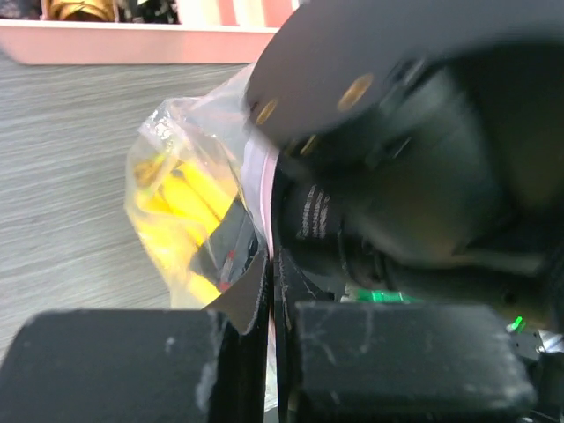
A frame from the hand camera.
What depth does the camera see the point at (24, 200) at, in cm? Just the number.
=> 34.2
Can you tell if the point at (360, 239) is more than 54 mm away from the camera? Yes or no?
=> yes
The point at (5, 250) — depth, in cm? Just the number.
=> 33.2
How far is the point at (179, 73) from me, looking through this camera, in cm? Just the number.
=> 40.5
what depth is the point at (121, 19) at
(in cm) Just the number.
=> 32.9
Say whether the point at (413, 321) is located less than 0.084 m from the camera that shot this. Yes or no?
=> yes
